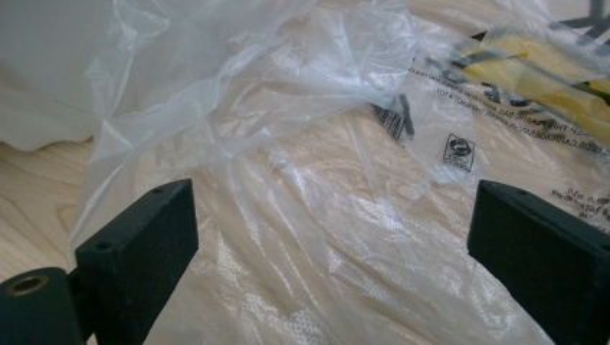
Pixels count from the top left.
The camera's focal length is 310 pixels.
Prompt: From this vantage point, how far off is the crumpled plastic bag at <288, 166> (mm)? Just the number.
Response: 146

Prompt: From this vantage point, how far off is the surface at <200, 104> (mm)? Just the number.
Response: 140

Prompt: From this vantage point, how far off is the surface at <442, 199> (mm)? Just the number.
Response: 147

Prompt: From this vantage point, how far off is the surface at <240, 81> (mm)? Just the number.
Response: 153

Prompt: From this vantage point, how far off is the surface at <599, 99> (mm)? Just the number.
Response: 161

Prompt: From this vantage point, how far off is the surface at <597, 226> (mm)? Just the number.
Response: 144

